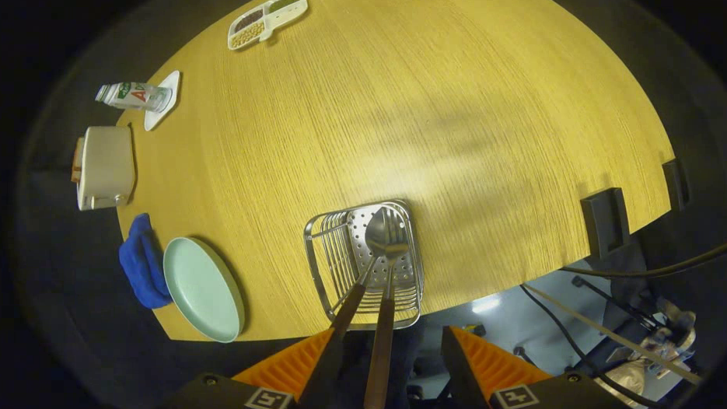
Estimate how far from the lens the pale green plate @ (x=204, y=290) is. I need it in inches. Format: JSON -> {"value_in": 13.7}
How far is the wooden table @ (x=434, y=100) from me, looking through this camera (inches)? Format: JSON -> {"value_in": 9.8}
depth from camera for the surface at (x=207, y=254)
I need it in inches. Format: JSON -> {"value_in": 12.2}
